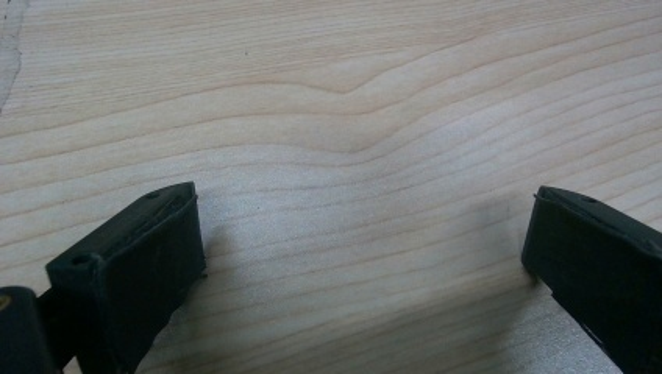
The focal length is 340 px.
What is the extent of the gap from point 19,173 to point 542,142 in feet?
0.58

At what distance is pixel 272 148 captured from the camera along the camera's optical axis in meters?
0.12

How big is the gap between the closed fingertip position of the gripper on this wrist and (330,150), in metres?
0.02

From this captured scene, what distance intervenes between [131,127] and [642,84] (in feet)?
0.61

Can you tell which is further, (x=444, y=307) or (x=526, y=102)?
(x=526, y=102)

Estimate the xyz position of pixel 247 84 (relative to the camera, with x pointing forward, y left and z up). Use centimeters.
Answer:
(12.5, 3.1, 3.8)

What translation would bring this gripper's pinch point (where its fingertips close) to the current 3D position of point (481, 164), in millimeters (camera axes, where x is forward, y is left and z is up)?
(0, -41, 15)

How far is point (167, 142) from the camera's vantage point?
115 millimetres

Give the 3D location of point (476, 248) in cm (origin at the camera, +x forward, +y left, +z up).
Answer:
(10.4, -4.5, -1.9)

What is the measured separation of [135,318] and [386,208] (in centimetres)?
7.3

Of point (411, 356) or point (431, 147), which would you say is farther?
point (431, 147)

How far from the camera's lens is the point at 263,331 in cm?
9.3

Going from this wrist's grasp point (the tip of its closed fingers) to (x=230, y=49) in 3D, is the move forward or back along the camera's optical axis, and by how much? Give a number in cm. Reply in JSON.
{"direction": "forward", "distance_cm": 1.9}

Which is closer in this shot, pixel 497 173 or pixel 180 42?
pixel 497 173

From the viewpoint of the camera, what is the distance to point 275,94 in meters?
0.12

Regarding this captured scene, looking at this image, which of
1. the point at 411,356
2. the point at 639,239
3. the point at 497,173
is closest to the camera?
the point at 639,239

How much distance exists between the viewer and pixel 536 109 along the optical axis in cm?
12.1

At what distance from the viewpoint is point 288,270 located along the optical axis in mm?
100

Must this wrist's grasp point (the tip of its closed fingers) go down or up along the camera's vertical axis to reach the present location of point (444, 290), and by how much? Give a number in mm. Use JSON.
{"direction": "down", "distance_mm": 23}

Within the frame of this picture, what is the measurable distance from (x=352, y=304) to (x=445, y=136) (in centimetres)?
6.5

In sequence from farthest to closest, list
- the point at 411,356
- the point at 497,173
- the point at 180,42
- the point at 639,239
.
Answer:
the point at 180,42, the point at 497,173, the point at 411,356, the point at 639,239

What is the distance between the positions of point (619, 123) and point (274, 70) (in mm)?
126

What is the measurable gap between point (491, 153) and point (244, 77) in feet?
0.30

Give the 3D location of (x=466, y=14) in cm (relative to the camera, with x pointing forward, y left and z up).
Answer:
(14.1, -5.6, 7.2)

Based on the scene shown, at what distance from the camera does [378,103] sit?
122 millimetres

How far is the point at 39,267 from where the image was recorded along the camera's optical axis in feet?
0.32

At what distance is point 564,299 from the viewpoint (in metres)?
0.08
